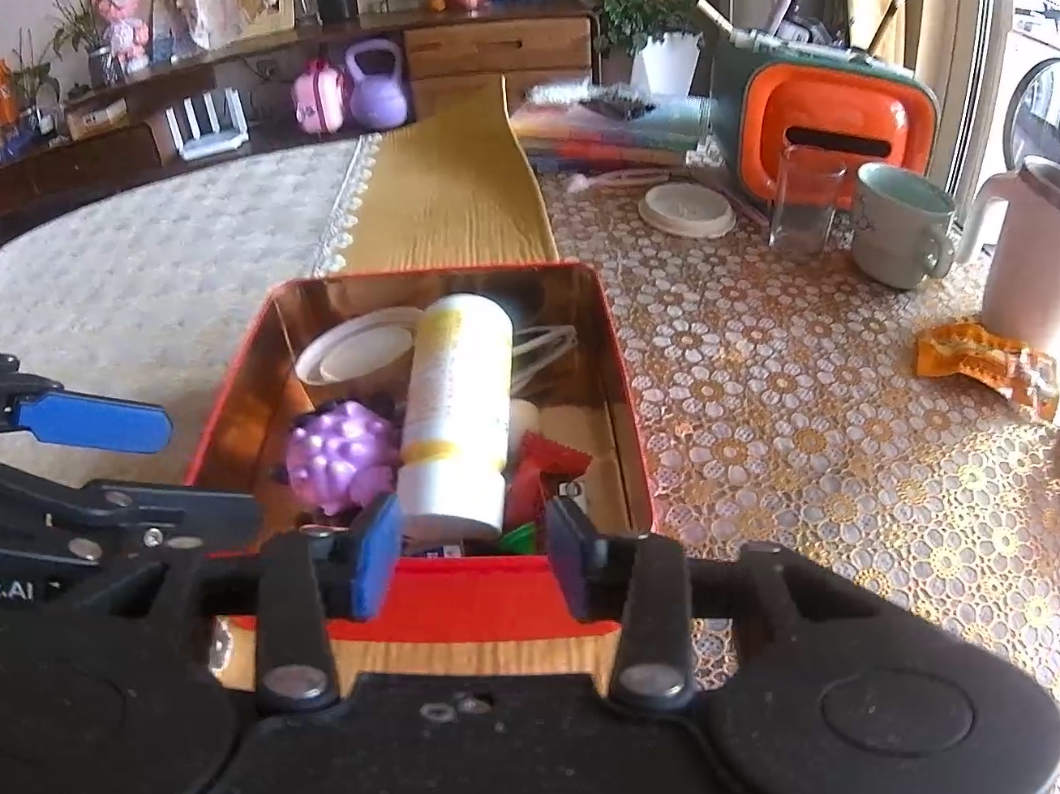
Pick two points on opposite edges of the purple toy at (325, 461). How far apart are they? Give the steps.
Actual span ≈ 5.2 cm
Edges: (286, 474), (398, 438)
Apparent span = √((398 - 286)² + (474 - 438)²) = 118 px
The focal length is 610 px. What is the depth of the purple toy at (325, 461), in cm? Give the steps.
Distance = focal length · actual span / apparent span = 610 · 5.2 / 118 = 26.9 cm
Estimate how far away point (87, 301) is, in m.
0.475
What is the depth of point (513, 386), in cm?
32.3
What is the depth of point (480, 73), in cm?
150.9
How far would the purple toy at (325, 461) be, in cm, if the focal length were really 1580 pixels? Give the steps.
Distance = focal length · actual span / apparent span = 1580 · 5.2 / 118 = 69.6 cm
